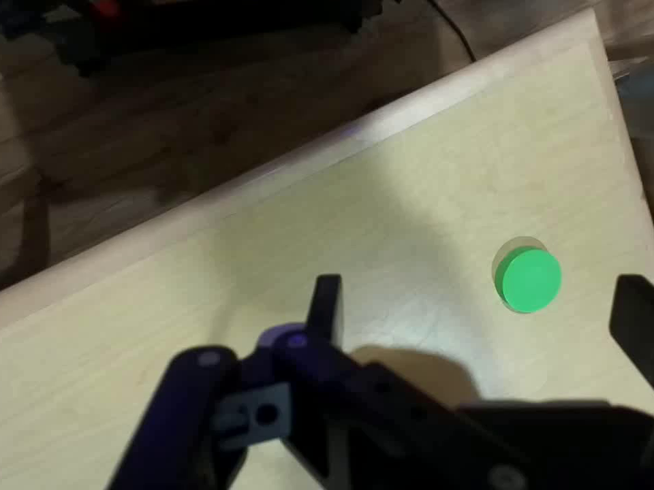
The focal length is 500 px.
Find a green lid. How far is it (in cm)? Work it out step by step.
Location: (531, 280)
Endpoints: (505, 301), (552, 255)
Size in the image = √((552 − 505)² + (301 − 255)²) = 66 px
Actual size ≈ 6.9 cm
Distance = focal length × actual size / size in the image = 500 × 6.9 / 66 = 52.3 cm
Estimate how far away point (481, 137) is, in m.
0.498
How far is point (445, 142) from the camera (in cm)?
49.0
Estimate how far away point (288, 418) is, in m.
0.116
